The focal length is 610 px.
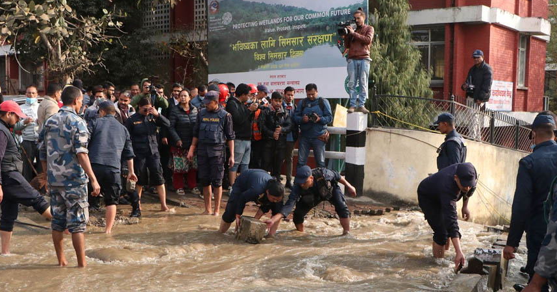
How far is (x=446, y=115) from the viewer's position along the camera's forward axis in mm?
7523

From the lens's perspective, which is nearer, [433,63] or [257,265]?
[257,265]

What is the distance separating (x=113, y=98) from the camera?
36.3ft

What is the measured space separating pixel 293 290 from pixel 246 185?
244cm

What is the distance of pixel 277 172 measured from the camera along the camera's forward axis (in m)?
11.3

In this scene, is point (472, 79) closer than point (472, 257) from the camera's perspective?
No

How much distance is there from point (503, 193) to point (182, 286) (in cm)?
952

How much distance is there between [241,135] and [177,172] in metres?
1.41

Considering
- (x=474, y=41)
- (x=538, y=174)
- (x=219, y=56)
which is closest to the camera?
(x=538, y=174)

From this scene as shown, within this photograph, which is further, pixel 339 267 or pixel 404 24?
pixel 404 24

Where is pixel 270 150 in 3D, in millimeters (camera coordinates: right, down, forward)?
(-149, 77, 11070)

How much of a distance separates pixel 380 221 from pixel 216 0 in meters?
7.62

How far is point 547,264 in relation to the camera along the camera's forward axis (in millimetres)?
3569

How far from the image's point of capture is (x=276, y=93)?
35.8ft

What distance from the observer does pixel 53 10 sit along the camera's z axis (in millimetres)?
10878

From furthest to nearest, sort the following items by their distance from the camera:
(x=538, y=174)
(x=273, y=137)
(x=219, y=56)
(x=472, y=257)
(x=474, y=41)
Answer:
1. (x=474, y=41)
2. (x=219, y=56)
3. (x=273, y=137)
4. (x=472, y=257)
5. (x=538, y=174)

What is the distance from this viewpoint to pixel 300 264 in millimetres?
6866

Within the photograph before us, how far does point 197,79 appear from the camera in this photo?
757 inches

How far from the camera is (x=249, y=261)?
23.0ft

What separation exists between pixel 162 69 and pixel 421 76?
28.8 ft

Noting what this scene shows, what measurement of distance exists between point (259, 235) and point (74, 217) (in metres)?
2.48

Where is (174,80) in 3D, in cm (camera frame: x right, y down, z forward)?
(-350, -222, 2067)

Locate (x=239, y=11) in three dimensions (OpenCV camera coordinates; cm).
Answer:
(-91, -312, 1430)
